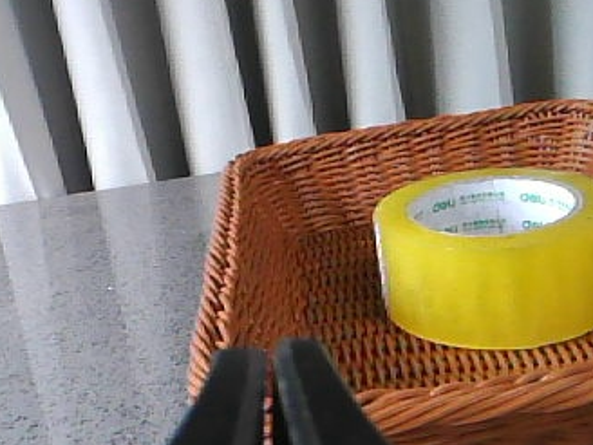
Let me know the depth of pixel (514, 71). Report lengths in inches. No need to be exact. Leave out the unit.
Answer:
31
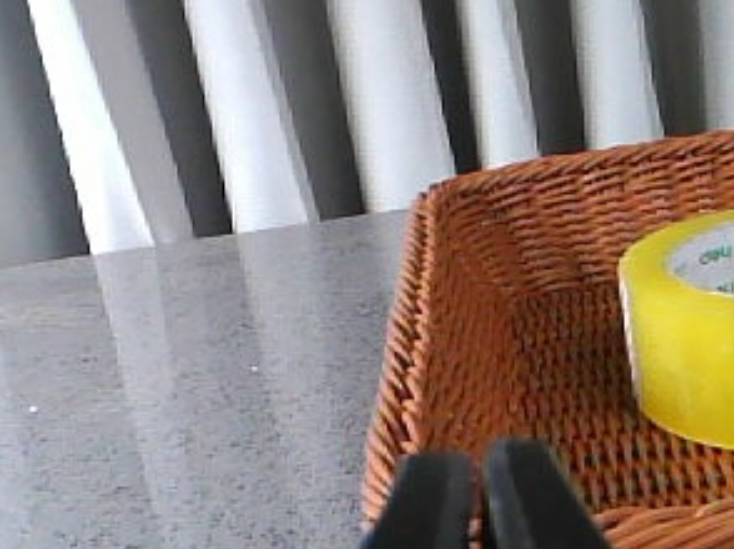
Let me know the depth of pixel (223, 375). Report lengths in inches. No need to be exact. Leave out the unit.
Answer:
23
